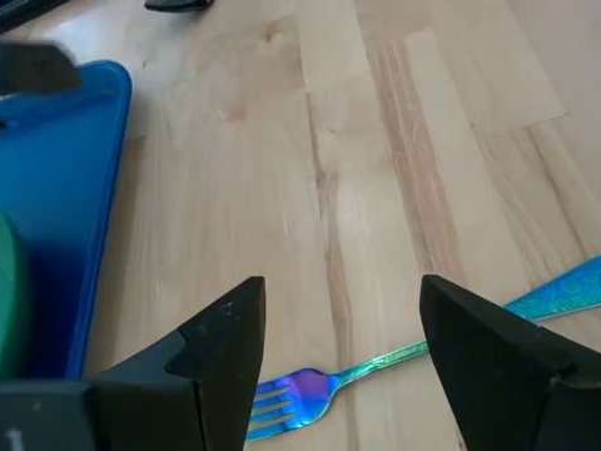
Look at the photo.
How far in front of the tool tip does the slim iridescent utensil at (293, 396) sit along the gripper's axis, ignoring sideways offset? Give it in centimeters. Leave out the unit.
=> 6.1
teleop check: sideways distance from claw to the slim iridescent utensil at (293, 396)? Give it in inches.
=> left by 0.6
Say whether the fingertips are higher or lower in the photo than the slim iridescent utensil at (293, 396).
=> higher
